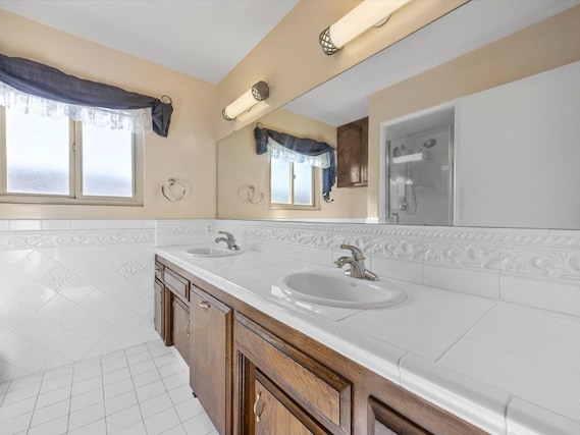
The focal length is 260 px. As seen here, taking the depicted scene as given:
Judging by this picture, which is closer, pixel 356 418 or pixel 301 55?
pixel 356 418

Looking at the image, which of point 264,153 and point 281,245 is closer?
point 281,245

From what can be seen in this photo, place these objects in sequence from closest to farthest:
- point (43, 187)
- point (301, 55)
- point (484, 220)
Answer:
point (484, 220), point (301, 55), point (43, 187)

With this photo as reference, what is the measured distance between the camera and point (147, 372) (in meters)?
1.77

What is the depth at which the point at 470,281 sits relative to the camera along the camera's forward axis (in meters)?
0.83

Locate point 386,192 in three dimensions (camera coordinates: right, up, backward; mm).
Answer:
(417, 110, -1105)

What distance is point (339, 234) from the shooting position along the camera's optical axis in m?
1.26

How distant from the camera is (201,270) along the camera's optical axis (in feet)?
4.03

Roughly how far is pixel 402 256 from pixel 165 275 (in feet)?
5.25

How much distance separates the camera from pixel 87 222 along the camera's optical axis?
192 cm

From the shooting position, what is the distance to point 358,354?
1.70 feet

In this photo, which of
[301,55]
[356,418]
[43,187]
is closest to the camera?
[356,418]

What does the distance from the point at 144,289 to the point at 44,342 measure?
2.12ft

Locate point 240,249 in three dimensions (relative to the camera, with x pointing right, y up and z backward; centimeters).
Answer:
(-37, -23, -193)

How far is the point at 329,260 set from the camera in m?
1.31

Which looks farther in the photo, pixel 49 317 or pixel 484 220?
pixel 49 317

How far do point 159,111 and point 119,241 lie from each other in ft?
3.59

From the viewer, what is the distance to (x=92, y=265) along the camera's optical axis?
195cm

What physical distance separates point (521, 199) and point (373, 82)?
2.50ft

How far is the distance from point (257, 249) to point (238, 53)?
1.54 metres

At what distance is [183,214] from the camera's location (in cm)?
235

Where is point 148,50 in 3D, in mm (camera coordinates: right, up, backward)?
(-1105, 1306, -2034)

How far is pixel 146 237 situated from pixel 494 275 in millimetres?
2259
